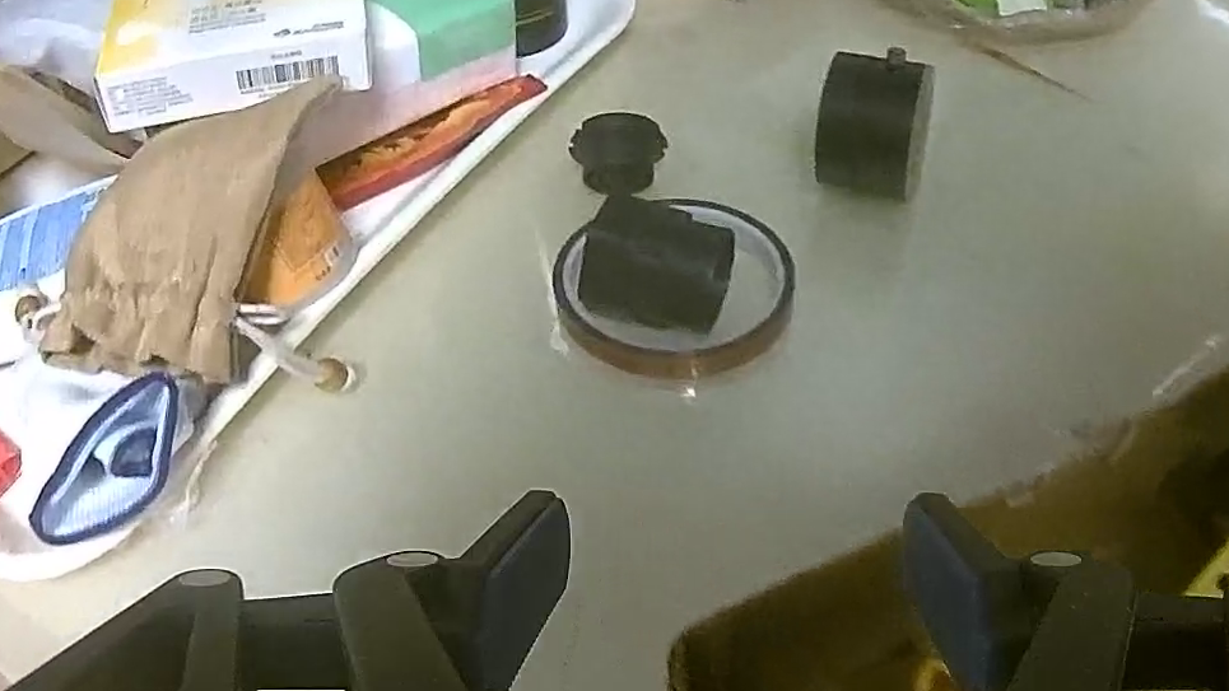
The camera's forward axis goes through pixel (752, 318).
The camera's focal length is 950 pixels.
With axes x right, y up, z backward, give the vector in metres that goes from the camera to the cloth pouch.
(-0.172, 0.022, -0.270)

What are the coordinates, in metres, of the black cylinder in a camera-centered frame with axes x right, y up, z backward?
(0.054, 0.066, -0.361)

